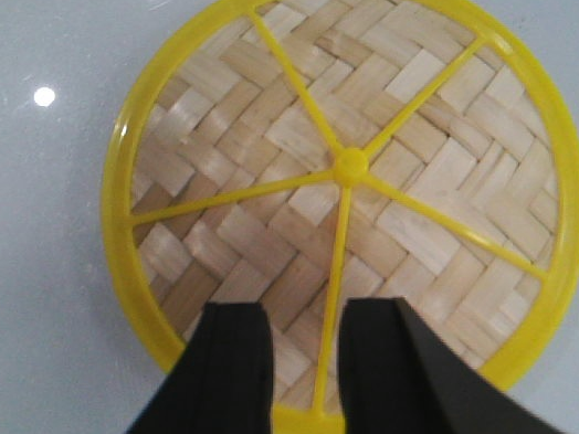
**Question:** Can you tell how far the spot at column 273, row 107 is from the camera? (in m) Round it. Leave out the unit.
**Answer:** 0.24

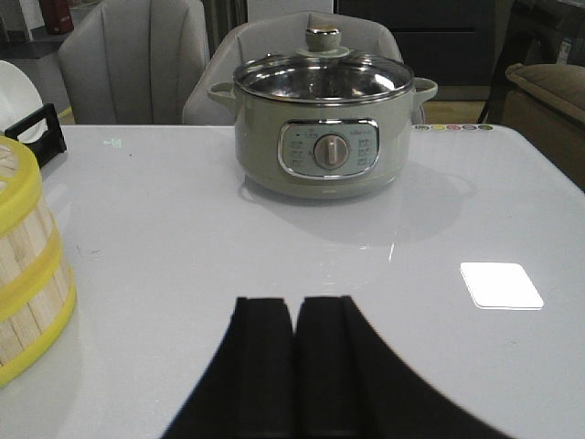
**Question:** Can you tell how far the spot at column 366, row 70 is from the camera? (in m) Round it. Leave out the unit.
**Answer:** 0.58

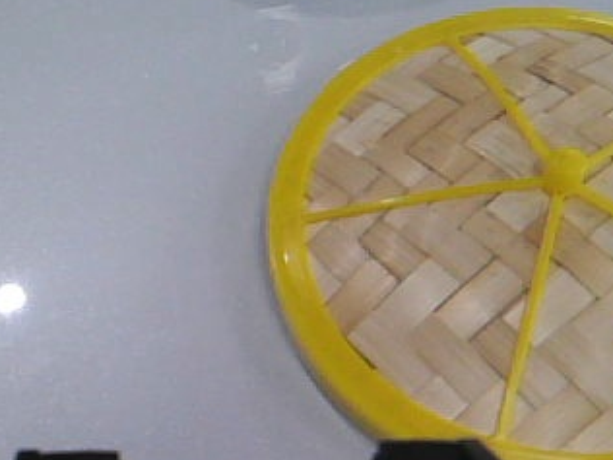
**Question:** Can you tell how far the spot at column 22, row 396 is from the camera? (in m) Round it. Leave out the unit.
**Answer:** 0.36

